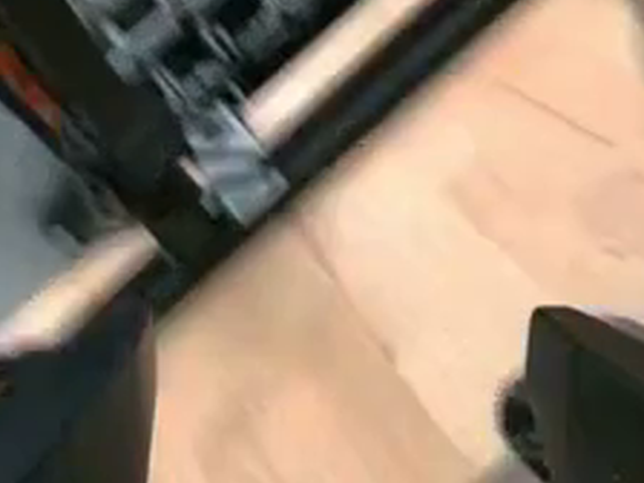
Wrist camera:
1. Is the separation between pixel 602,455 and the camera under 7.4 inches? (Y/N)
Y
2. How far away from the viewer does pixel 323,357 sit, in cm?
60.8 centimeters
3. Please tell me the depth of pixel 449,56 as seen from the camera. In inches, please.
28.9 inches
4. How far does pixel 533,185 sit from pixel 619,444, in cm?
51.7 centimeters
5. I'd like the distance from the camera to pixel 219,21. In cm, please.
232.0 centimeters
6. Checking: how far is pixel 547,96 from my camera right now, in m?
0.639 meters
